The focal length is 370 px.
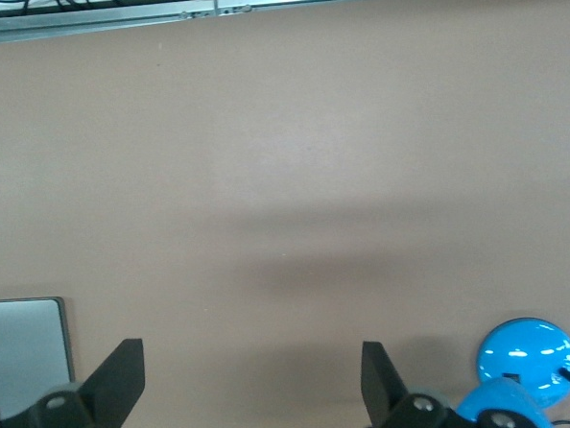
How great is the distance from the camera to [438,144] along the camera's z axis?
51.9 centimetres

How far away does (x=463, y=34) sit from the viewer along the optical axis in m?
0.502

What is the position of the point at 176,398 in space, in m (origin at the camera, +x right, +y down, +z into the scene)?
(-0.172, 0.292, 0.580)

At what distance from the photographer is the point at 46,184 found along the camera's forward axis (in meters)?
0.558

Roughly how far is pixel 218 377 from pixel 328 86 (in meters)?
0.465

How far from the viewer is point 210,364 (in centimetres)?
57.1

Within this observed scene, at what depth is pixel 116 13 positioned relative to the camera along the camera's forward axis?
1.714 feet

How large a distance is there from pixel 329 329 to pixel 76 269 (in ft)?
1.312

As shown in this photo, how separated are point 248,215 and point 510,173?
376 mm

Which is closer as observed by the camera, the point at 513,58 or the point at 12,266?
the point at 513,58

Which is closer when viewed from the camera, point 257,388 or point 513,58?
point 513,58

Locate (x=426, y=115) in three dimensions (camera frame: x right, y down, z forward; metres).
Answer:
(0.197, -0.137, 0.516)

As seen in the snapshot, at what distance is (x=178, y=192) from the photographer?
1.795 ft

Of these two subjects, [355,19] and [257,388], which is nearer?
[355,19]

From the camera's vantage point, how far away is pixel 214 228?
0.550 metres

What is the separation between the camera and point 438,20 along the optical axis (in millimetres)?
503

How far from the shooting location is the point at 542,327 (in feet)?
1.724

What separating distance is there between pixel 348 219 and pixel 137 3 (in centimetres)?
43.1

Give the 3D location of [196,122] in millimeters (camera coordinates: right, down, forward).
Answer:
(-128, -132, 535)

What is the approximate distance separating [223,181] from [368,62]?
263 millimetres

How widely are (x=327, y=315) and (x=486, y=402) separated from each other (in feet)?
0.803
